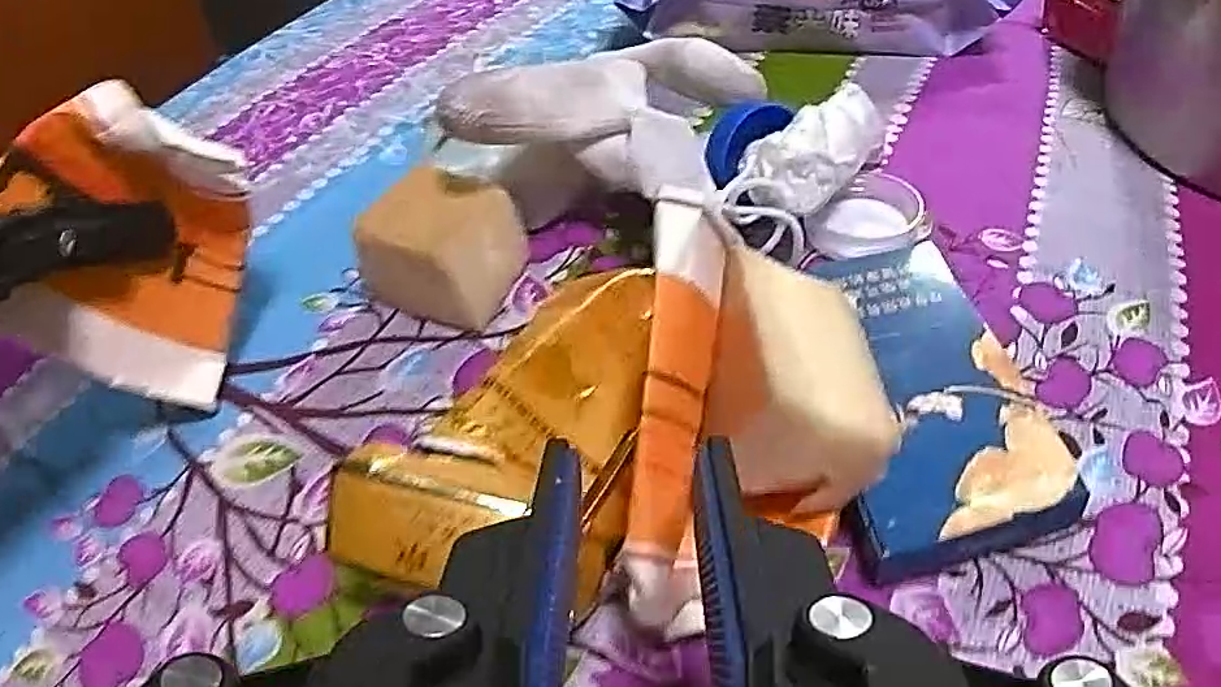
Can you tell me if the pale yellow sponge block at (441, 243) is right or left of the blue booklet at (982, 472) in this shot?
left
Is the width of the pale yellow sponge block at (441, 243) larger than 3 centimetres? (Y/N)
Y.
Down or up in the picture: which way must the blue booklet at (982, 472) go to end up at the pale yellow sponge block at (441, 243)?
up
